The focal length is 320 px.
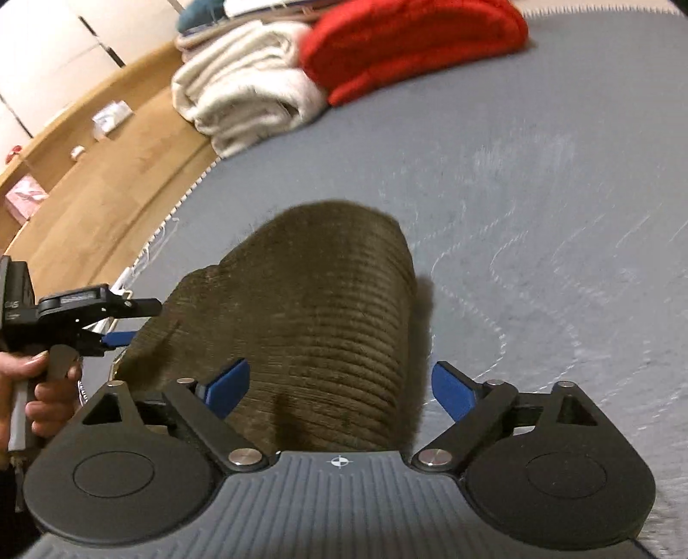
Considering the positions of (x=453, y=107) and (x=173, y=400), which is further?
(x=453, y=107)

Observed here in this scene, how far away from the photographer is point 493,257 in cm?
25.2

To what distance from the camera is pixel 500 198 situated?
0.961 feet

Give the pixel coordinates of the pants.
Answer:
[336, 301]

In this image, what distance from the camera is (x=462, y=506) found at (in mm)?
43

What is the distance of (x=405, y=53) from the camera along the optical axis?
2.090 ft

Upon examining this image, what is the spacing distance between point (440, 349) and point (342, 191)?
318 mm

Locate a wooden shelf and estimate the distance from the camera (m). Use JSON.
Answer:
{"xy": [86, 172], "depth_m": 0.811}

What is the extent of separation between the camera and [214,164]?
1186 millimetres

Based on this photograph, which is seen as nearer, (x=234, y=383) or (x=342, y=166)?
(x=234, y=383)

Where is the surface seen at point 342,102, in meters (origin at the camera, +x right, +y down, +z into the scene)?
(-0.009, -0.547, 0.818)

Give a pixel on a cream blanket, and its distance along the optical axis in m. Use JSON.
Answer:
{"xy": [245, 99], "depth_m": 0.857}

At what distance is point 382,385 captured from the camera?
152 mm

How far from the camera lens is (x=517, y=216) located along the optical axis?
266 mm

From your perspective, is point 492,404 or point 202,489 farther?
point 492,404

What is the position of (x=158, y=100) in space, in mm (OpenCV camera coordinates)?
(-743, -754, 951)

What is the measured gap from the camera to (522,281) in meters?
0.225

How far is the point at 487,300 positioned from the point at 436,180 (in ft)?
0.645

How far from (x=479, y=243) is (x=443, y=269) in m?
0.043

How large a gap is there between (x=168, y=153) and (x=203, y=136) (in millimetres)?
173
